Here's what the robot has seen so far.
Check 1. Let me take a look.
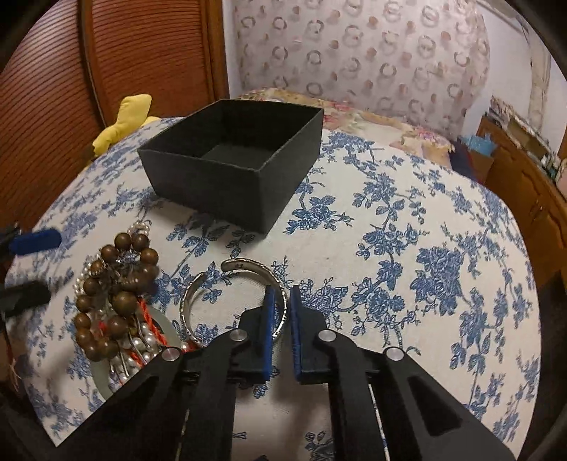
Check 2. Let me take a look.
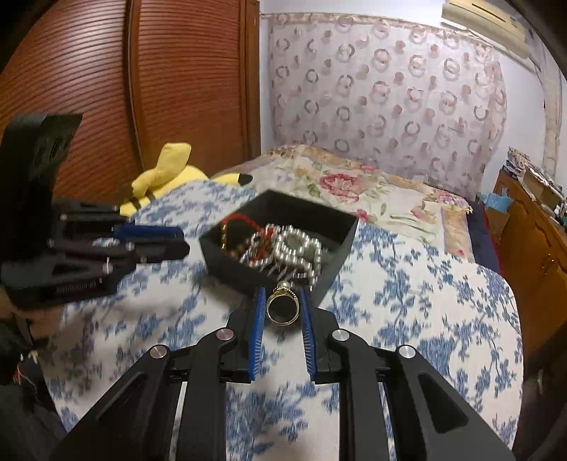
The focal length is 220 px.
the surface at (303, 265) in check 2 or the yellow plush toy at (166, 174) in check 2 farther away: the yellow plush toy at (166, 174) in check 2
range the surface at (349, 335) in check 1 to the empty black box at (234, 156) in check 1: 0.210 m
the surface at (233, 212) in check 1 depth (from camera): 0.154 m
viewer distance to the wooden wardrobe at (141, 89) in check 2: 0.575 m
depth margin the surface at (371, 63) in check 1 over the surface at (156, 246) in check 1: 1.115 m
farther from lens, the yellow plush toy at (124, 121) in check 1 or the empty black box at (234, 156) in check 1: the yellow plush toy
